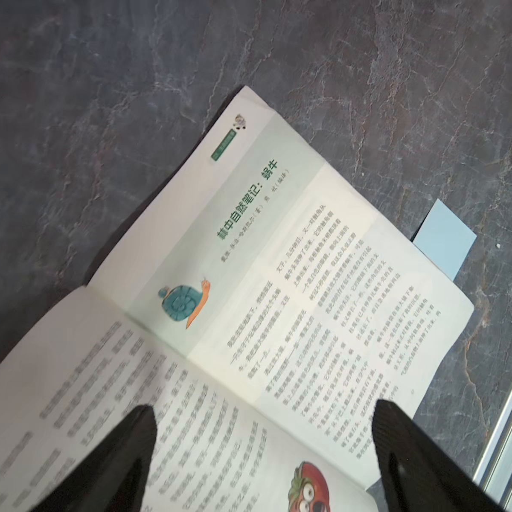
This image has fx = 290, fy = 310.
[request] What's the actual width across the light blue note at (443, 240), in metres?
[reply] 0.052 metres
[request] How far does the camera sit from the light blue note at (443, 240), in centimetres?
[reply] 25.0 centimetres
